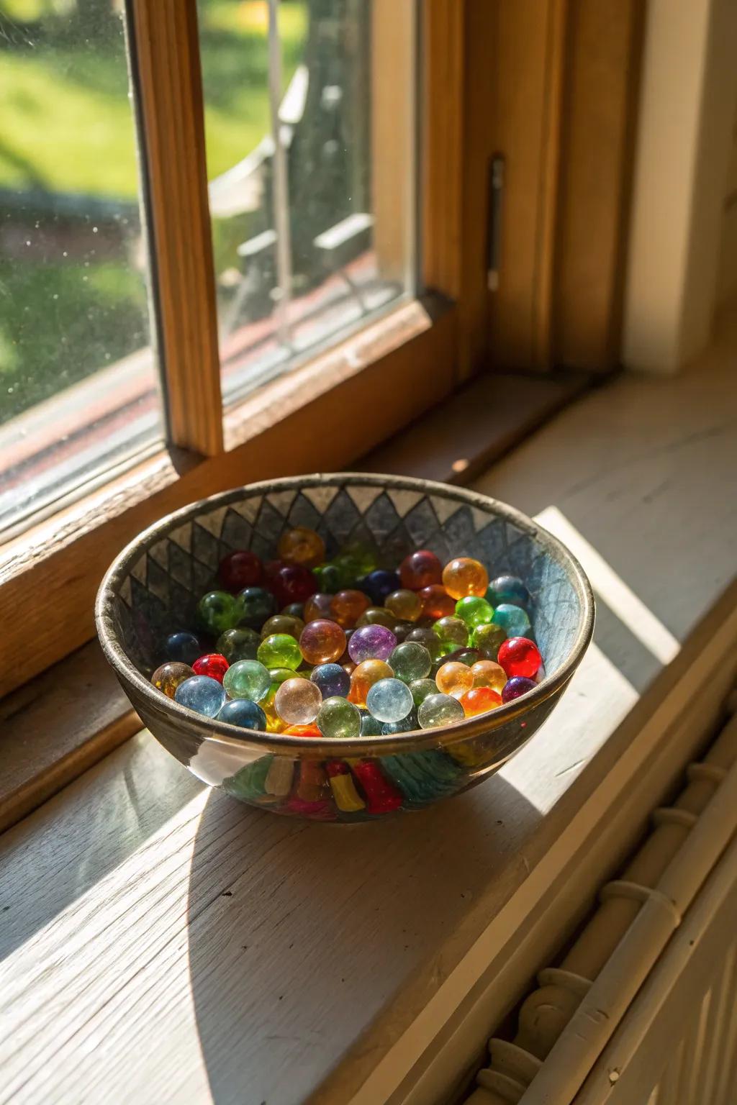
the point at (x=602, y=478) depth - 82.3 cm
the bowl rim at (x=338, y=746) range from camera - 54.3 cm
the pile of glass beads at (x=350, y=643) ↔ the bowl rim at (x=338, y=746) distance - 9.1 cm
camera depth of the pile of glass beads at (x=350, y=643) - 63.0 cm
